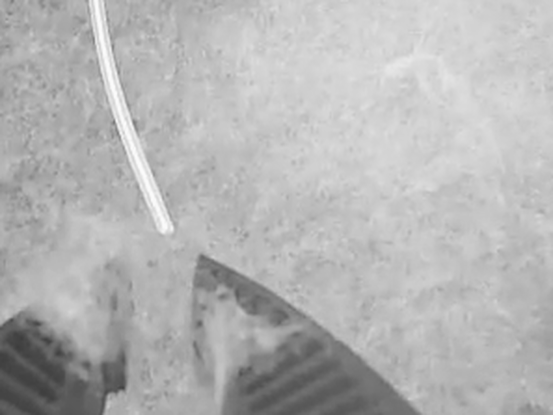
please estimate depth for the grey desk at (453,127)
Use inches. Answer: Roughly 7.0 inches from the viewpoint.
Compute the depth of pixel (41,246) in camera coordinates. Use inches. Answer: I'd estimate 6.8 inches.
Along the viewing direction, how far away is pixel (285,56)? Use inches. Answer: Somewhere near 7.0 inches.
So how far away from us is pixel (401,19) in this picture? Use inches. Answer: Its depth is about 7.0 inches.
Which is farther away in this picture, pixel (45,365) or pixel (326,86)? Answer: Looks like pixel (326,86).
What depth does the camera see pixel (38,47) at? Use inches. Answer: About 6.9 inches from the camera.
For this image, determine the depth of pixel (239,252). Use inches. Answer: The depth is 6.9 inches.
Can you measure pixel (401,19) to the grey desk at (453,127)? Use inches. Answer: ~1.0 inches
